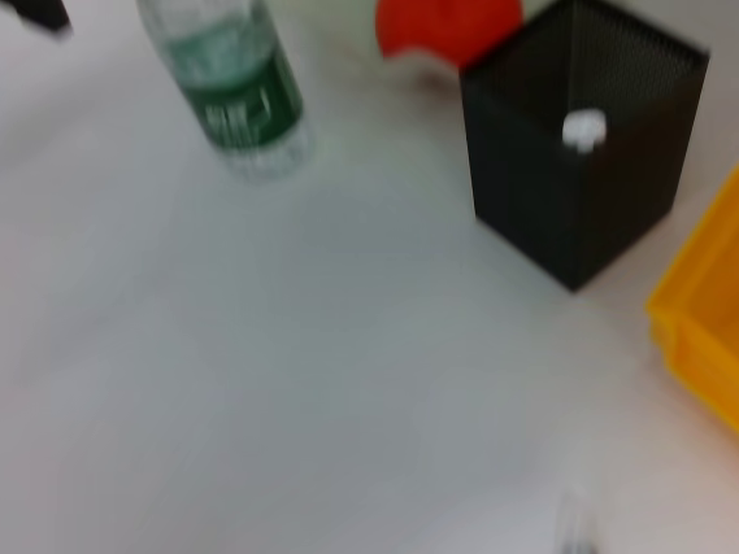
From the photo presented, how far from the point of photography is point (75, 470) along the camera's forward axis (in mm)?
384

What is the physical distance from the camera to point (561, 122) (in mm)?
412

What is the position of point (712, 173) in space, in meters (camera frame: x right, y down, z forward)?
(0.178, -0.054, 0.406)

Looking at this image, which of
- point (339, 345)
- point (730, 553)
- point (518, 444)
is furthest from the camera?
point (339, 345)

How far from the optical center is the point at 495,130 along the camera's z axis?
1.101 ft

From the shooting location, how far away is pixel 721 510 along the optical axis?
1.047ft

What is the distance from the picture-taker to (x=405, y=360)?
0.382 m

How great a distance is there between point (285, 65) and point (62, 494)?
0.242 meters

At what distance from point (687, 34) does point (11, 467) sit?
1.430 ft

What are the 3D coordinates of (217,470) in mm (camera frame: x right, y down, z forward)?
(-71, 91, 370)

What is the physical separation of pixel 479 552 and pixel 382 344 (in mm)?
109

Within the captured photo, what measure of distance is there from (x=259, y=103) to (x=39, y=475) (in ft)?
0.702

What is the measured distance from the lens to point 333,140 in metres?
0.468

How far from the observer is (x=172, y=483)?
37.1cm

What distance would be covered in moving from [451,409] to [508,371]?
0.107ft

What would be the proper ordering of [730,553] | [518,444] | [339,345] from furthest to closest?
[339,345], [518,444], [730,553]

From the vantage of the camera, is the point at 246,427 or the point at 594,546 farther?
the point at 246,427

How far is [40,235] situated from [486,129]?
0.909ft

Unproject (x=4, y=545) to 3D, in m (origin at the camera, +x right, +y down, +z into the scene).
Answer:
(-0.169, 0.125, 0.371)

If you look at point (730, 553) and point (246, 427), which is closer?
point (730, 553)

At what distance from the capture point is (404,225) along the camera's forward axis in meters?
0.425

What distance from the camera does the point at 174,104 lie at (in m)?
0.510

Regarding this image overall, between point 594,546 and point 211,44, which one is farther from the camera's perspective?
point 211,44
